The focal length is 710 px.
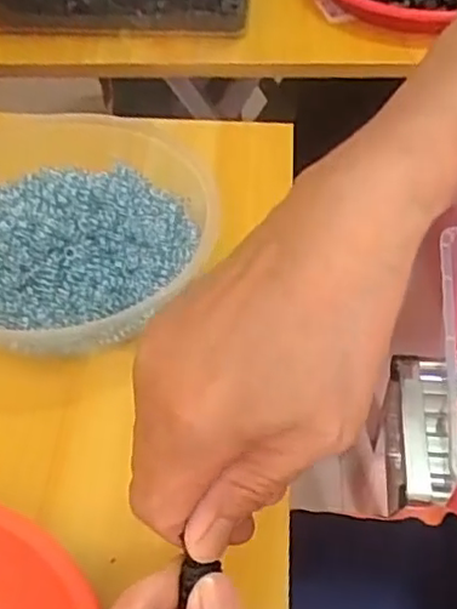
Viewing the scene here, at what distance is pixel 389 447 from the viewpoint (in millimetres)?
921

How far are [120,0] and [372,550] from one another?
59.6 cm

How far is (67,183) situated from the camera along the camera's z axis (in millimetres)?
450

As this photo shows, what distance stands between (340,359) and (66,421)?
0.703 ft

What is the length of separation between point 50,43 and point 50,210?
0.346 m

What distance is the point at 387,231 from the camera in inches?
8.71

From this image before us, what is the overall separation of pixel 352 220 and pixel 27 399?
0.241 meters

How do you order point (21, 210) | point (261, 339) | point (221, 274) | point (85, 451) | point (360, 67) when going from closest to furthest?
point (261, 339)
point (221, 274)
point (85, 451)
point (21, 210)
point (360, 67)

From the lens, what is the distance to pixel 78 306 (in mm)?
416

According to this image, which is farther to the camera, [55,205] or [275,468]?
[55,205]

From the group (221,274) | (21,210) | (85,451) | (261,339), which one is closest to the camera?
(261,339)

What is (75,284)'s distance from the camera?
42.1 centimetres

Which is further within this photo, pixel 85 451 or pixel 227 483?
pixel 85 451

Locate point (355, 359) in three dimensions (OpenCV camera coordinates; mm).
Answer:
(39, 17, 217)

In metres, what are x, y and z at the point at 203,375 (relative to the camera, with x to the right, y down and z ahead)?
(-0.007, 0.021, 0.213)

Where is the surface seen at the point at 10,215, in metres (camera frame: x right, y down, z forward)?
(-0.131, -0.053, 0.442)

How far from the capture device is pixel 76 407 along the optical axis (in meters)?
0.391

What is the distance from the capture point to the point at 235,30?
69.5 centimetres

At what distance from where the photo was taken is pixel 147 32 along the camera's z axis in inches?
28.05

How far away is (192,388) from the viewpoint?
21.2 centimetres

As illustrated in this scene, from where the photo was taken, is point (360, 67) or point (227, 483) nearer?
point (227, 483)

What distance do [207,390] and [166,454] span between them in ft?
0.081

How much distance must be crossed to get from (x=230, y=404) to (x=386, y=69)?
546 mm
